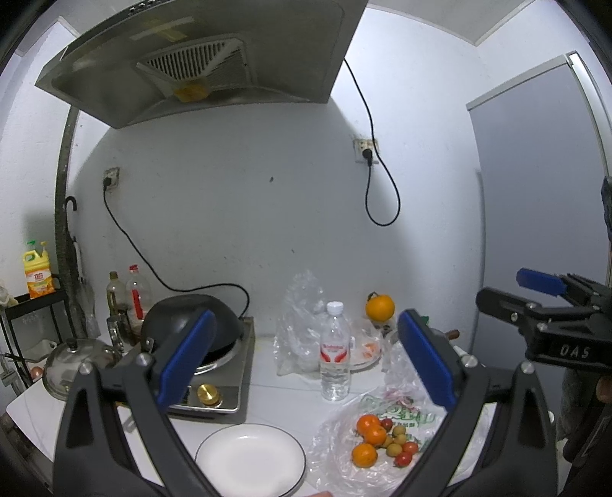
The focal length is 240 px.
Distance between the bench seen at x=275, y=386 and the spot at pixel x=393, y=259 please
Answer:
approx. 580 millimeters
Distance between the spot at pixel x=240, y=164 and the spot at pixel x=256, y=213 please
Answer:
approx. 180 millimeters
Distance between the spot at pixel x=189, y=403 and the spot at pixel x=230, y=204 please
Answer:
approx. 604 millimeters
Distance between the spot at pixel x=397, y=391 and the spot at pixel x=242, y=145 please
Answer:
approx. 828 millimeters
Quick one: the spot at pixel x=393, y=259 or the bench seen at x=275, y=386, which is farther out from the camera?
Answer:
the spot at pixel x=393, y=259
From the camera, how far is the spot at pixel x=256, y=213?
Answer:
approx. 753 millimeters
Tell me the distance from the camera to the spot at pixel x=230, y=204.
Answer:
approx. 743 millimeters
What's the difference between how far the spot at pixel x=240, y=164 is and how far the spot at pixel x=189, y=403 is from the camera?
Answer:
approx. 407 millimeters
